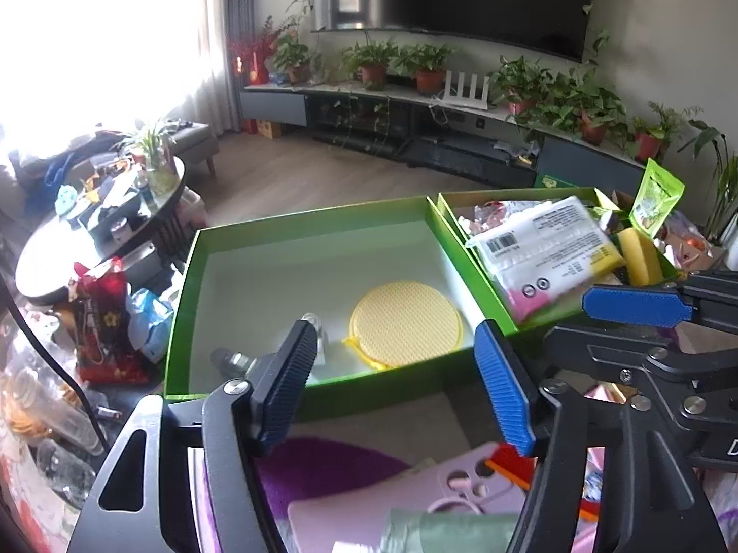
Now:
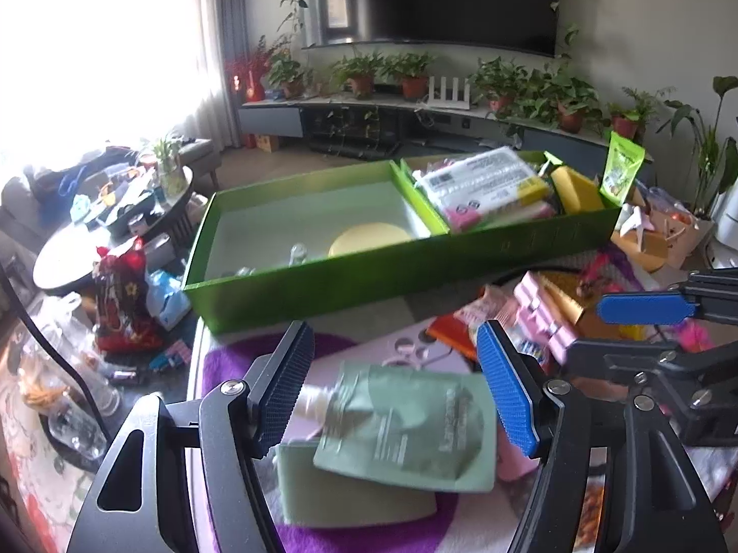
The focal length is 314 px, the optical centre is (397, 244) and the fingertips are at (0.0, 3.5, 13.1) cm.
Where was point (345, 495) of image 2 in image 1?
out of view
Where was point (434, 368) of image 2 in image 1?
[494, 509]
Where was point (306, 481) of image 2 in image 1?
out of view
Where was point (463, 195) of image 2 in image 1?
[530, 269]
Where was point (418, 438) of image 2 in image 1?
out of view
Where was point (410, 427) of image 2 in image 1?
out of view
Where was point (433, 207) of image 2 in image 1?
[490, 280]
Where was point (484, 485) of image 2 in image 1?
out of view
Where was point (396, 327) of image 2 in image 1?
[445, 450]
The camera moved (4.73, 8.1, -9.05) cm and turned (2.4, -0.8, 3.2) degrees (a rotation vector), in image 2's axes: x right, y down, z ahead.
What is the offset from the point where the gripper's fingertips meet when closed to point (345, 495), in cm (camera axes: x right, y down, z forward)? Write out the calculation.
Same point in image 1: out of view, so can't triangulate
Depth ≈ 15.3 cm
Right of the camera ≈ -3.4 cm
Down from the camera ≈ 16.4 cm
Offset = (right, down, depth) − fingertips = (-3.4, 16.4, 15.3) − (0.0, 3.5, 13.1) = (-3.4, 12.9, 2.2) cm
Between the fingers? no
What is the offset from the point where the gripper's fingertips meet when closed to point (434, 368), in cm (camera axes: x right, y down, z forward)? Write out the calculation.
Same point in image 1: (494, 509)
Lens distortion: too large to triangulate
Depth ≈ 22.8 cm
Right of the camera ≈ 2.8 cm
Down from the camera ≈ 9.7 cm
Offset = (right, down, depth) − fingertips = (2.8, 9.7, 22.8) − (0.0, 3.5, 13.1) = (2.8, 6.2, 9.7) cm
Between the fingers? no
